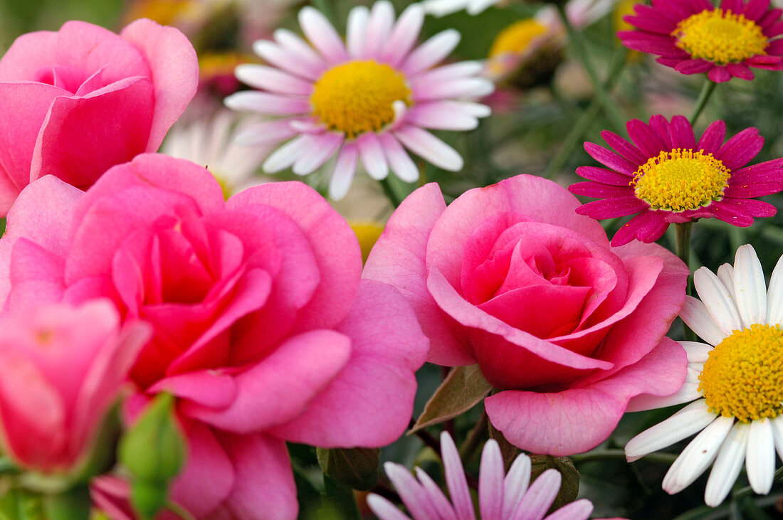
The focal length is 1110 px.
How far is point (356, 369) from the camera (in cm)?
18.1
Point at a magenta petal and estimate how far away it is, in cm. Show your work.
Pixel: (584, 405)
Edge pixels: (504, 434), (686, 365)
Size in pixels = √((686 - 504)² + (434 - 365)²) = 195 px
Physical size ≈ 3.3 cm
Depth = focal length × physical size / size in pixels = 1110 × 3.3 / 195 = 18.8 cm
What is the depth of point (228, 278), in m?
0.175
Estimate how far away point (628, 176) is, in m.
0.214
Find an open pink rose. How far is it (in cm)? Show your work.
Pixel: (538, 306)
Edge pixels: (397, 210), (670, 393)
Size in pixels = √((670 - 397)² + (393 - 210)²) = 329 px
Physical size ≈ 5.8 cm
Depth = focal length × physical size / size in pixels = 1110 × 5.8 / 329 = 19.6 cm
